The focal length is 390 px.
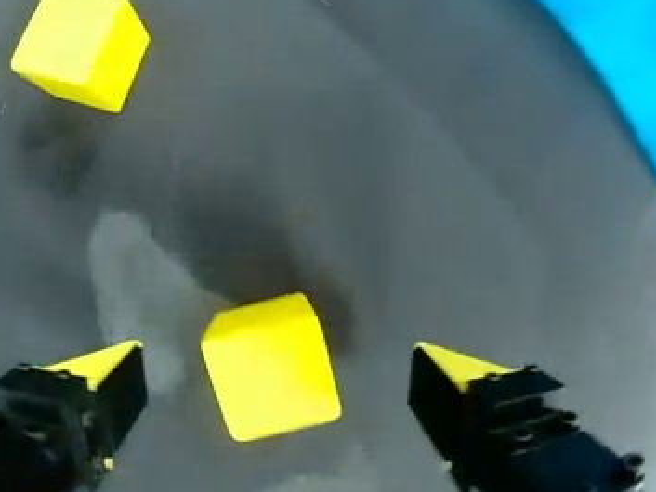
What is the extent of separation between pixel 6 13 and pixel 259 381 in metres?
0.174

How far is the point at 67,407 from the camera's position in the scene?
2.51 inches

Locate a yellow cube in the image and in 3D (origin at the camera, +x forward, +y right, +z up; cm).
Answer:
(268, 374), at (9.6, -1.4, -3.3)

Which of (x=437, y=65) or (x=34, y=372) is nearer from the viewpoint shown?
(x=34, y=372)

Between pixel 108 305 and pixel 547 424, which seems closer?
pixel 547 424

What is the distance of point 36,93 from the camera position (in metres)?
0.106

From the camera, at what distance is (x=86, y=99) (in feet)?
0.336

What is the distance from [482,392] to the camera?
0.082m

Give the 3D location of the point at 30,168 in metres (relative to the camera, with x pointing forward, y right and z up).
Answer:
(0.108, -0.105, 0.026)

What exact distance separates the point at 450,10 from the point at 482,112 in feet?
0.145

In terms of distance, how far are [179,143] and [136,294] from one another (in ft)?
0.172

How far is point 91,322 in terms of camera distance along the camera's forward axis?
0.116 m

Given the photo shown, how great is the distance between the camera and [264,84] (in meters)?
0.122

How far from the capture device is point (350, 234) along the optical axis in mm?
129

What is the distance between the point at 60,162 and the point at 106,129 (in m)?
0.021

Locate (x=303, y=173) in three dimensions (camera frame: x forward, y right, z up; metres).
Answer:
(0.125, -0.008, 0.023)

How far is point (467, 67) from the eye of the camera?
13.4cm
